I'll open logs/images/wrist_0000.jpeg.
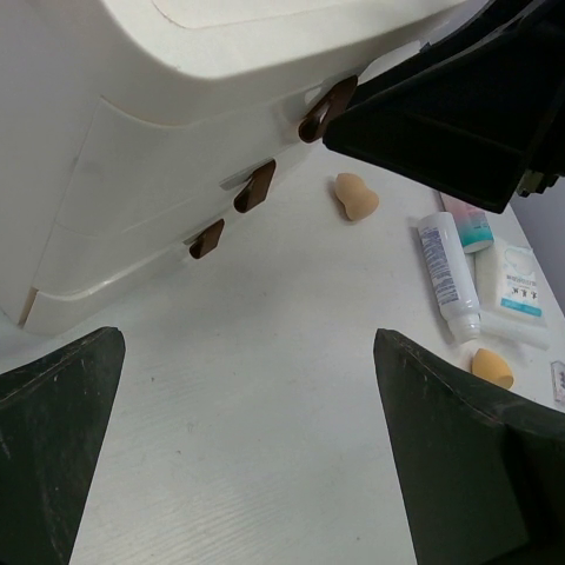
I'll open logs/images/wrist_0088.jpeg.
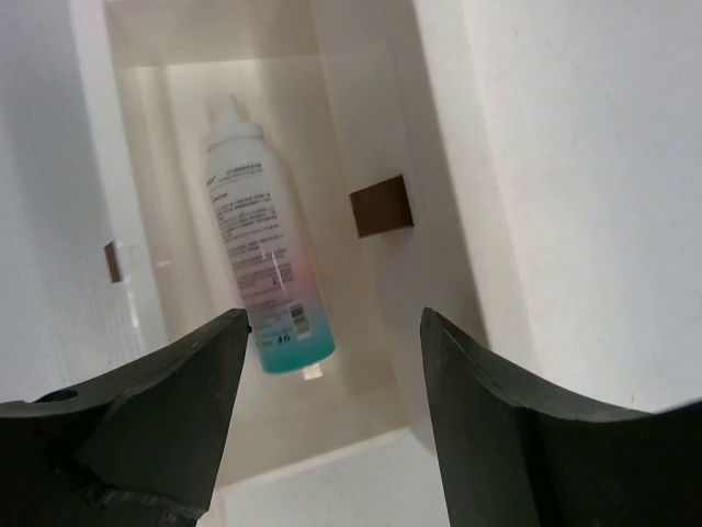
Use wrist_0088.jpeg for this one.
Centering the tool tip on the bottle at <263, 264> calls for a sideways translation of 1.7 inches to the left.
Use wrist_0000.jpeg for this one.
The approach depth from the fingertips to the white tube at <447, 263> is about 11.1 inches.
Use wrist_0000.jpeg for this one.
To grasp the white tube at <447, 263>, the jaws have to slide right.
